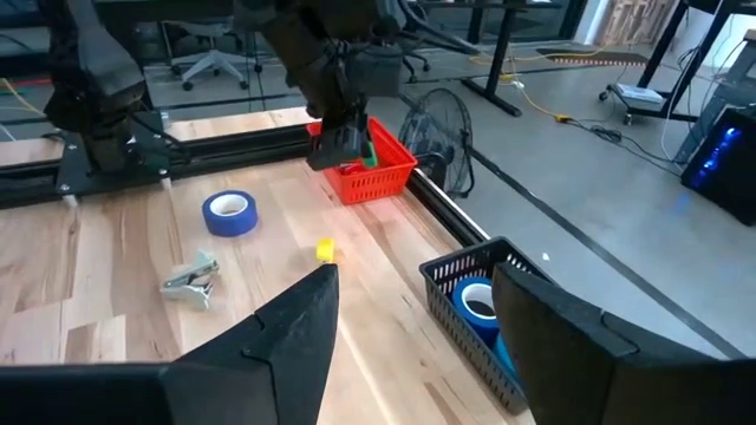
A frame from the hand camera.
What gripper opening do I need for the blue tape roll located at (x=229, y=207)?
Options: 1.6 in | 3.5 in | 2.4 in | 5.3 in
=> 2.4 in
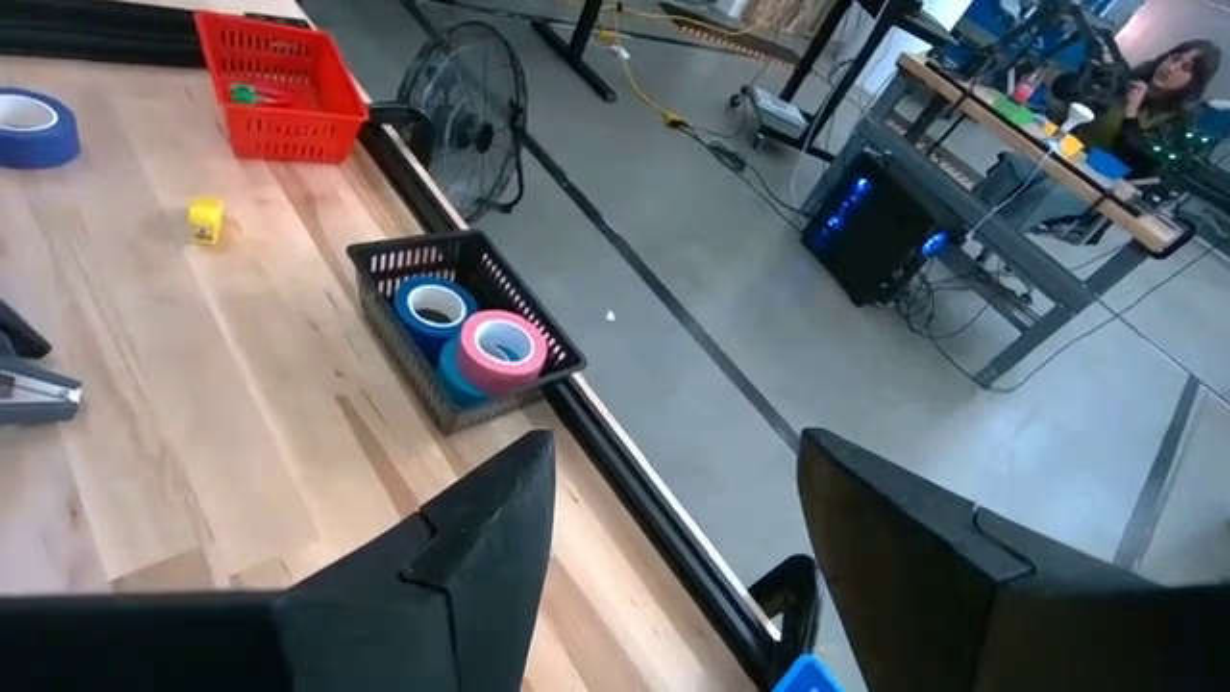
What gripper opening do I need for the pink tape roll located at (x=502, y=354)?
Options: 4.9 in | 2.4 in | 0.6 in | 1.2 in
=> 2.4 in
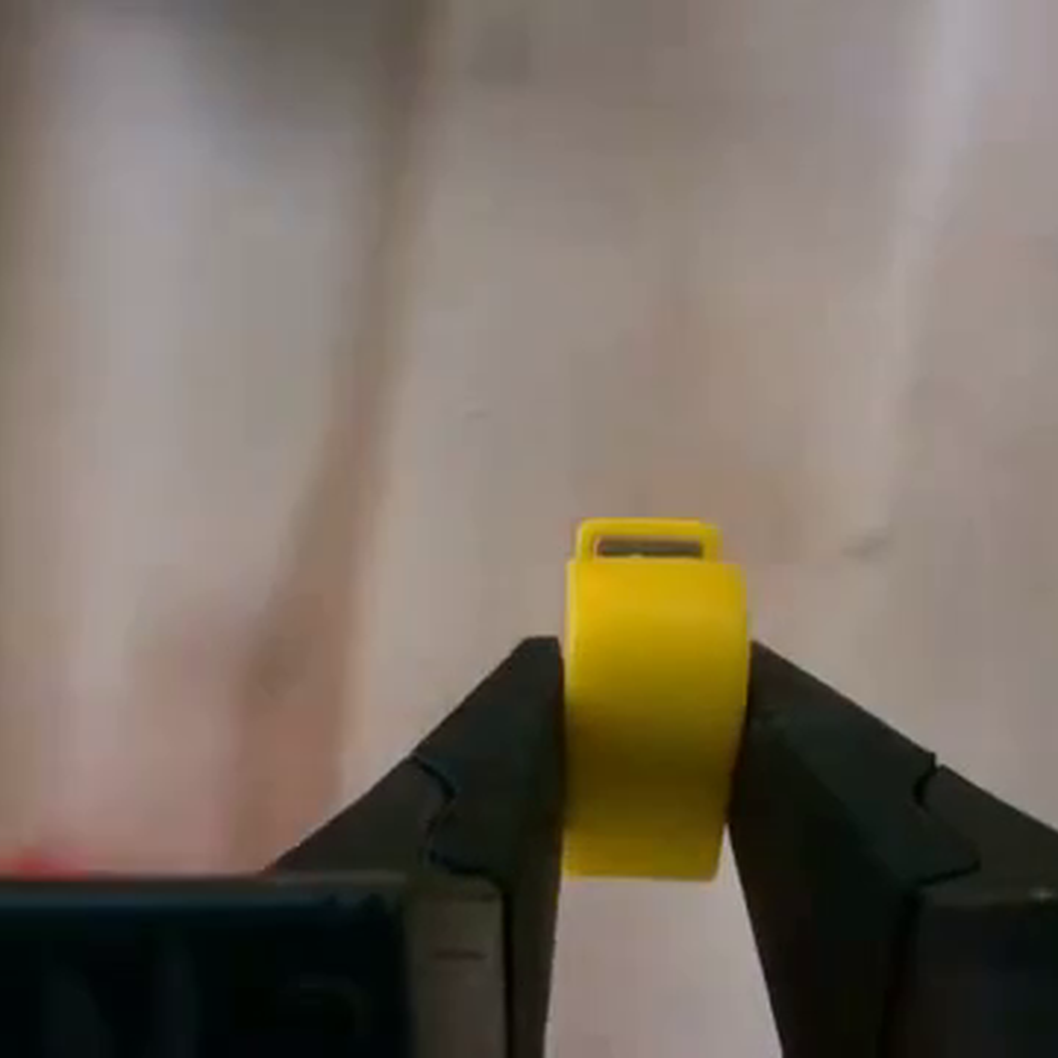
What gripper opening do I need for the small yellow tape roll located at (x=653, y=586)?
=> 0.7 in.
